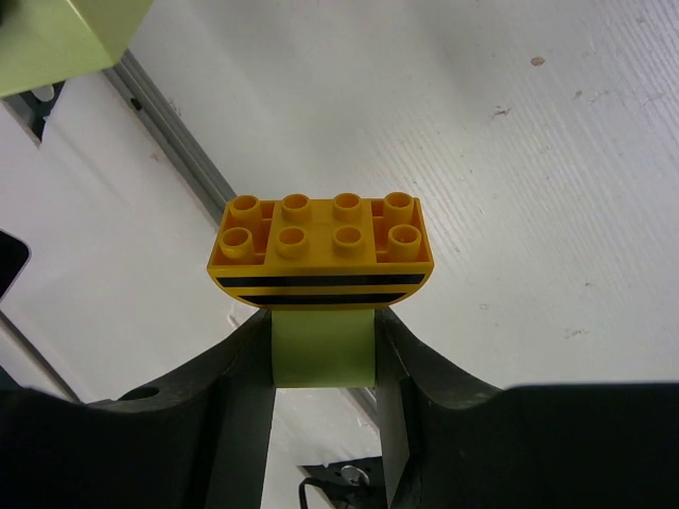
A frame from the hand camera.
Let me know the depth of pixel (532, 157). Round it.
22 centimetres
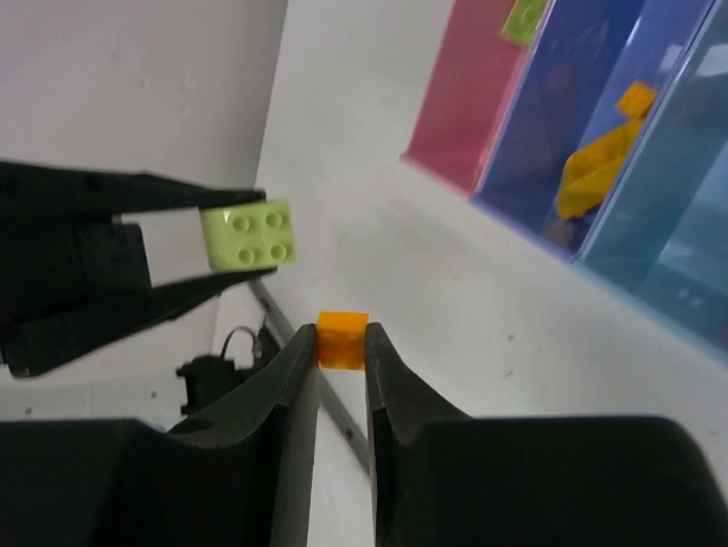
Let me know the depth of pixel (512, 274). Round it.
34 centimetres
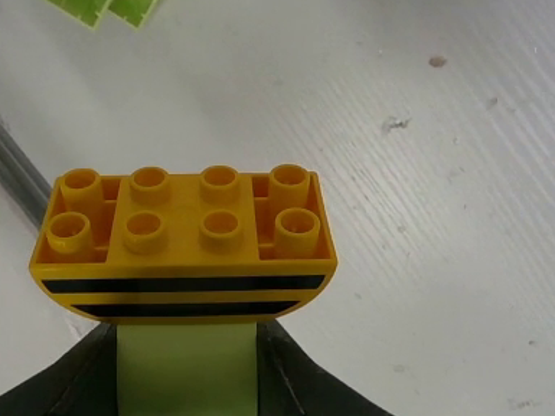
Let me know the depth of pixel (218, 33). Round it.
25 centimetres
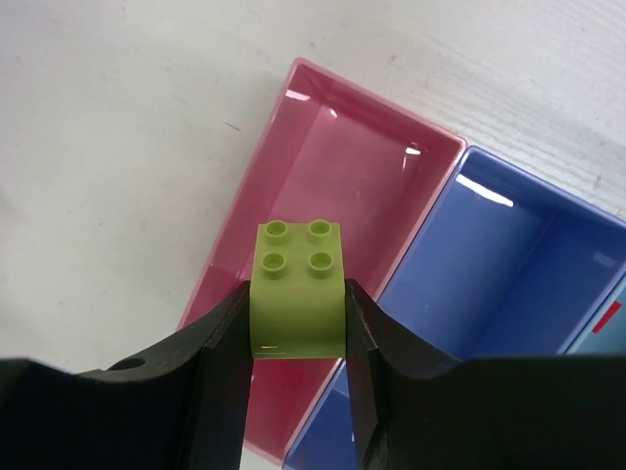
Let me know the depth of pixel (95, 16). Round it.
23 centimetres
